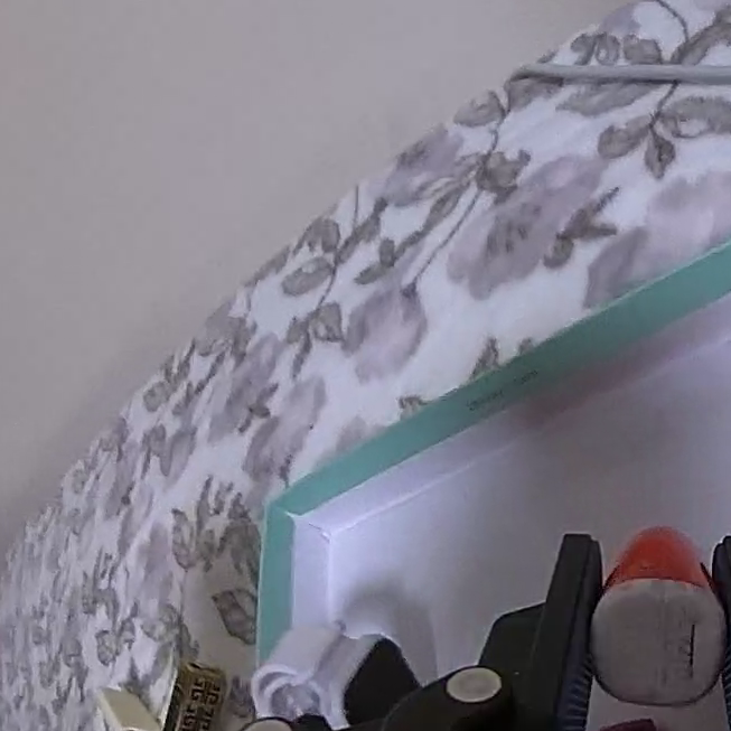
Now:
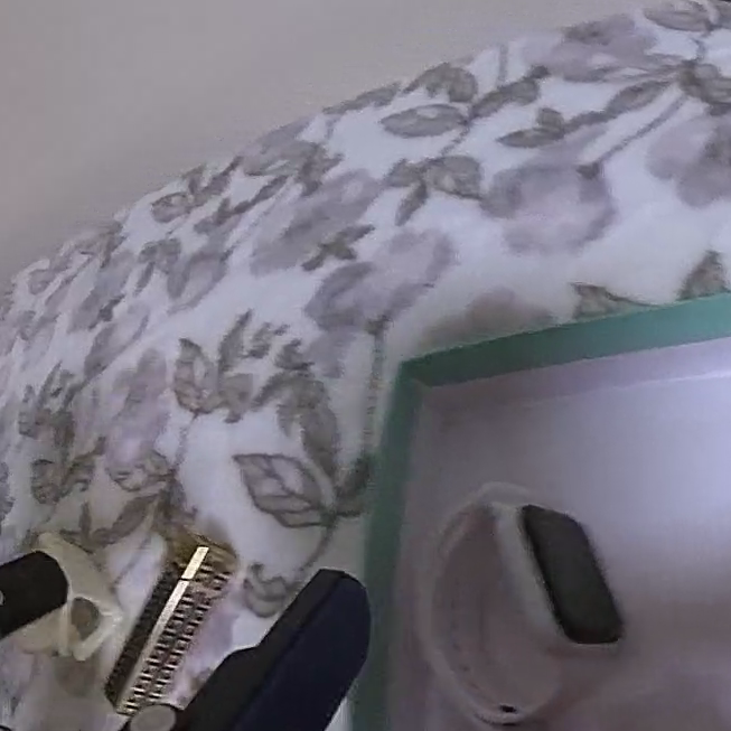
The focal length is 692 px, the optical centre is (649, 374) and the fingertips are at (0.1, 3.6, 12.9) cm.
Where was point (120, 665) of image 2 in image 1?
out of view
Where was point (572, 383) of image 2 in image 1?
[392, 489]
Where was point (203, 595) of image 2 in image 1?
[202, 709]
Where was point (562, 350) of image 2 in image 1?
[374, 463]
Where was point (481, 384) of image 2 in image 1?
[333, 505]
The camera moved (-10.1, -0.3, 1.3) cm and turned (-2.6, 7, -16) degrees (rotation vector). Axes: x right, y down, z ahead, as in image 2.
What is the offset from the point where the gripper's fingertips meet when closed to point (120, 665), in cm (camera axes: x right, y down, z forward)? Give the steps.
In image 1: out of view, so can't triangulate
Depth ≈ 17.8 cm
Right of the camera ≈ -19.1 cm
Down from the camera ≈ 10.5 cm
From the fingertips = (right, down, depth) − fingertips = (-19.1, 10.5, 17.8) − (0.1, 3.6, 12.9) = (-19.2, 6.9, 4.9) cm
Would the fingertips close on that exact spot? no
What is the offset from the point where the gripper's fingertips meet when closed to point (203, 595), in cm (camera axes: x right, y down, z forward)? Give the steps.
In image 1: (202, 709)
Lens distortion: too large to triangulate
Depth ≈ 20.0 cm
Right of the camera ≈ -15.9 cm
Down from the camera ≈ 7.9 cm
From the fingertips = (right, down, depth) − fingertips = (-15.9, 7.9, 20.0) − (0.1, 3.6, 12.9) = (-16.0, 4.3, 7.1) cm
Would the fingertips close on that exact spot? no
